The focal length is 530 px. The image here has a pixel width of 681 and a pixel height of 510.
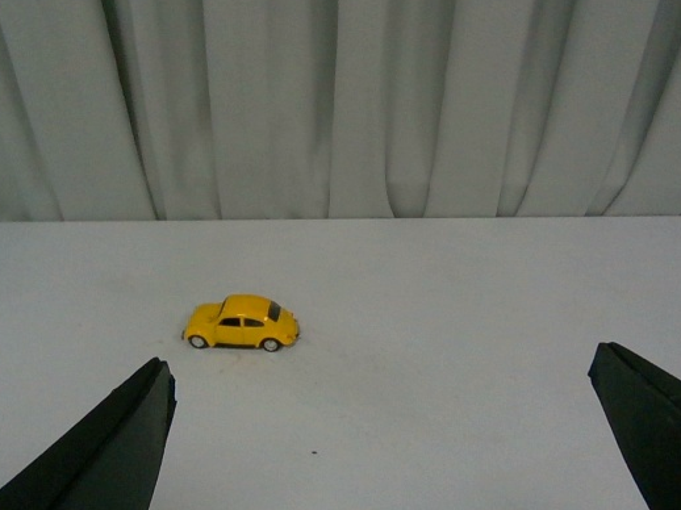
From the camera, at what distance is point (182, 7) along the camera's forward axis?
525mm

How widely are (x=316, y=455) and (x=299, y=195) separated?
1.079 ft

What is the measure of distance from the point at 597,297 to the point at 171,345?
44.7 cm

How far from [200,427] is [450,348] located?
0.23 metres

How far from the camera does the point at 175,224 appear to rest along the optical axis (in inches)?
26.82

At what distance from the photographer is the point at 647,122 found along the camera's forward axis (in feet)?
2.04

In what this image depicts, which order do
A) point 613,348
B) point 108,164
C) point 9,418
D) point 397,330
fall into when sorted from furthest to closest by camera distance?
1. point 108,164
2. point 397,330
3. point 9,418
4. point 613,348

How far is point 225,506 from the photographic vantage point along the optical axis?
34.8 cm

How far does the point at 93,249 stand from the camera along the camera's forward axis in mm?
640

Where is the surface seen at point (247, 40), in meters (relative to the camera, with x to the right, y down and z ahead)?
(-0.095, -0.219, 0.524)

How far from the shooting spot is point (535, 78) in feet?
1.92

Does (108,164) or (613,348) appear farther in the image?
(108,164)

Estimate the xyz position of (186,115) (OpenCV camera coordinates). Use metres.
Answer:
(-0.176, -0.160, 0.585)

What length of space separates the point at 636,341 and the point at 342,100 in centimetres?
38.0

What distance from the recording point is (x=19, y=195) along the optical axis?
0.62 meters

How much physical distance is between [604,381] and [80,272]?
0.61 m

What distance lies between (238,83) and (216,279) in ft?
0.71

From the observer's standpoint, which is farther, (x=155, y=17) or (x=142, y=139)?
(x=142, y=139)

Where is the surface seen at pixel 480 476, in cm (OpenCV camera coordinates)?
(9.8, 15.6, 37.4)

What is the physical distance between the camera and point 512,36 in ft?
1.78

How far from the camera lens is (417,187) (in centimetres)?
64.3

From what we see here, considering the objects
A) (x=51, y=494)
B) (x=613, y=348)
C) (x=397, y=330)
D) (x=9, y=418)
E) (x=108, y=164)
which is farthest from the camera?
(x=108, y=164)
